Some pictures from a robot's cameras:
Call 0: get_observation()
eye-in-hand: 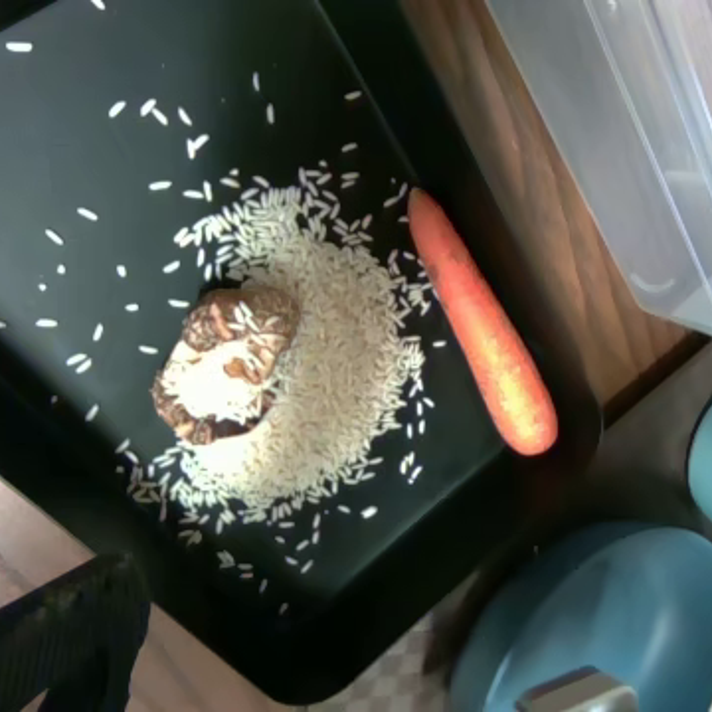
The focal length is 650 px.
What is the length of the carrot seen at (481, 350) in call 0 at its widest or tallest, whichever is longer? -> Estimated 13.1 cm.
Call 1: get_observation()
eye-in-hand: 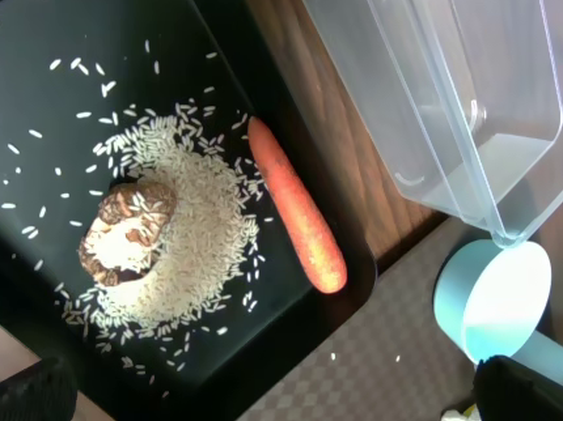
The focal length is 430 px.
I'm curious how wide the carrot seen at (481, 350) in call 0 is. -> Best guess: 2.4 cm.
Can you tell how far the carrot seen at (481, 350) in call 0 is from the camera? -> Around 28.4 cm.
